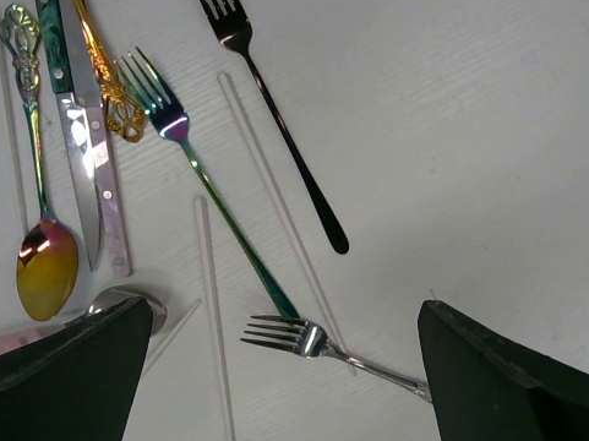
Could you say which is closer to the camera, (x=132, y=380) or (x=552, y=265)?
(x=132, y=380)

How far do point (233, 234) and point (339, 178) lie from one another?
0.084 m

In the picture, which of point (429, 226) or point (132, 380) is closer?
point (132, 380)

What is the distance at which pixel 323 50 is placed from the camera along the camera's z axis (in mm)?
325

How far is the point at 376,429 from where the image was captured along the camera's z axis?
0.354 metres

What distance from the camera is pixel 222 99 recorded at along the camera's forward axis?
12.88 inches

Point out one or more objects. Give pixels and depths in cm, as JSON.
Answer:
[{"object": "silver fork", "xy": [317, 342], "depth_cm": 34.3}, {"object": "pale knife", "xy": [78, 137], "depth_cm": 32.6}]

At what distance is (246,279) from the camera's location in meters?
0.340

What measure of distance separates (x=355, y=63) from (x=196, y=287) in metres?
0.189

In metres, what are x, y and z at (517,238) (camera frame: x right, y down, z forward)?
(0.160, 0.013, 0.340)

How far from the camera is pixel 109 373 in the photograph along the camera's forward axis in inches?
4.67

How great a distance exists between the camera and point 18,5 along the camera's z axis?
12.56 inches

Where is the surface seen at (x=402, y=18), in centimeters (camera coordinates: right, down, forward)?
(7.1, -13.2, 32.3)

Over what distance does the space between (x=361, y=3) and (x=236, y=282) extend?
0.206m

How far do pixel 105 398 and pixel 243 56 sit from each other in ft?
0.848

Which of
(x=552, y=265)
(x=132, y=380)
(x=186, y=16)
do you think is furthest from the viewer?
(x=552, y=265)

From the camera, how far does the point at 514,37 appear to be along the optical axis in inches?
12.81

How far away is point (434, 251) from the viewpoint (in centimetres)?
34.0
